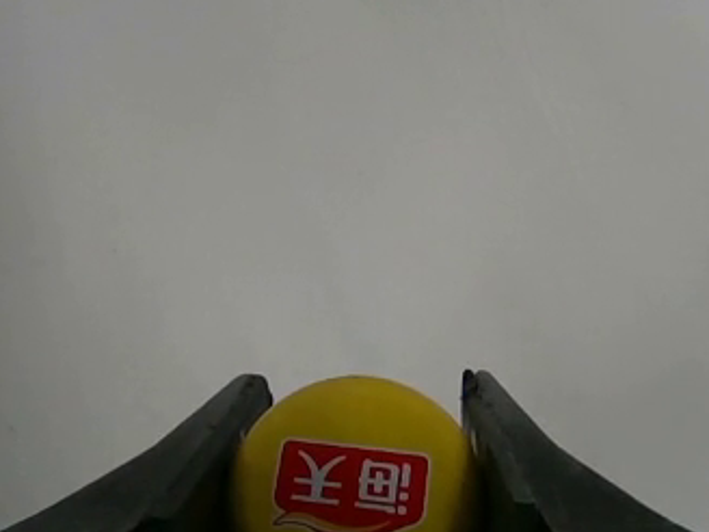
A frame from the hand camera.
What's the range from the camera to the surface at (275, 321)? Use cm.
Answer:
Somewhere near 36.2 cm.
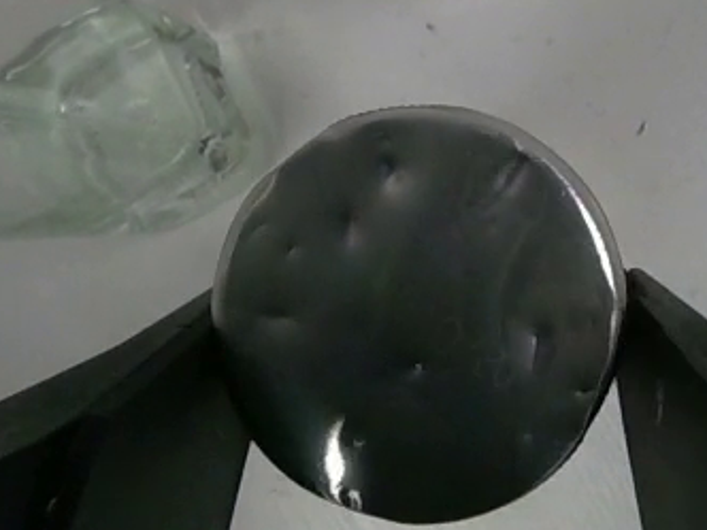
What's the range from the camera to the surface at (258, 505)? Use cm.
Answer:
Somewhere near 28.4 cm.
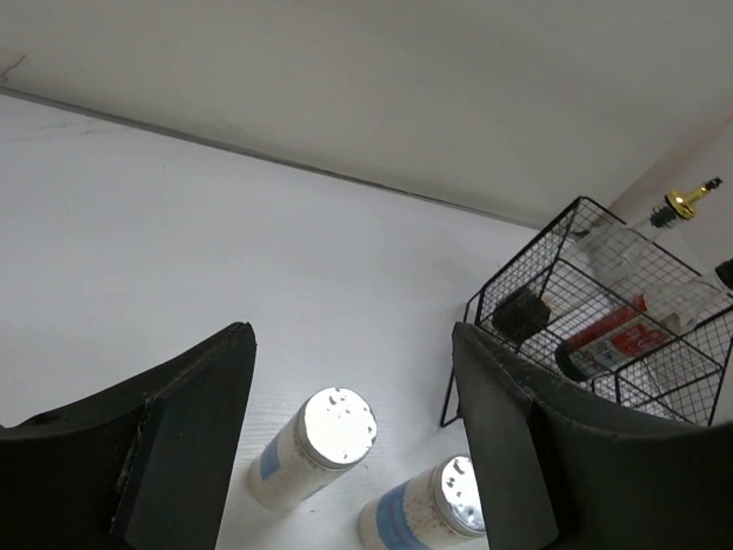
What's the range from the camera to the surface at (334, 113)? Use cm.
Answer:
Somewhere near 67.4 cm.
